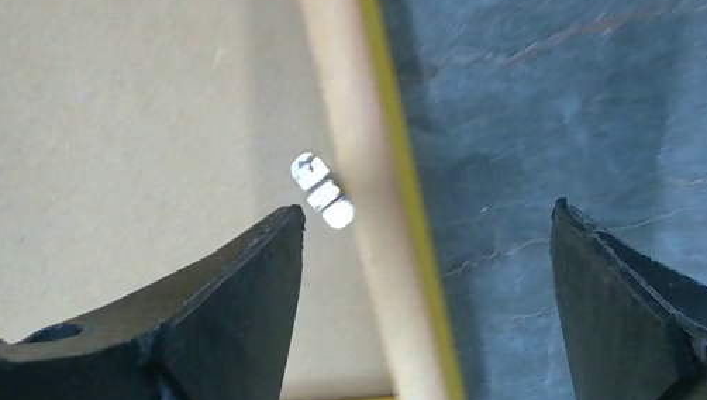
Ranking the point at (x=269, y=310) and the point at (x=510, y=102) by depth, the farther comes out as the point at (x=510, y=102).
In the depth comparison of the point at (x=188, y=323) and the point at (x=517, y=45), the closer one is the point at (x=188, y=323).
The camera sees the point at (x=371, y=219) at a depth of 7.1 inches.
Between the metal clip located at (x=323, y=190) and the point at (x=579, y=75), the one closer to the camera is the point at (x=579, y=75).
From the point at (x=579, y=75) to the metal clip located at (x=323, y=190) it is 3.2 inches.
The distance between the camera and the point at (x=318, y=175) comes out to 7.3 inches.
